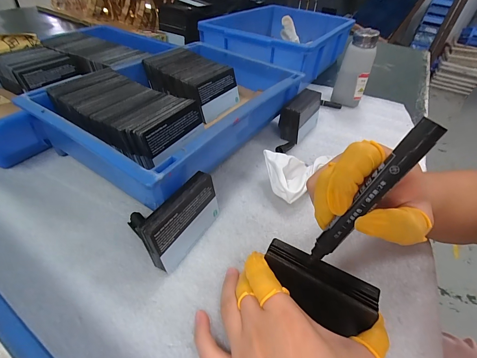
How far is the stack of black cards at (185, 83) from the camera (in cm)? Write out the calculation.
Endpoints: (154, 55), (232, 107)
Actual size ≈ 14.2 cm
Apparent size = √((232 - 154)² + (107 - 55)²) = 94 px
Focal length ≈ 260 px
Distance from the camera = focal length × actual size / apparent size = 260 × 14.2 / 94 = 39.3 cm
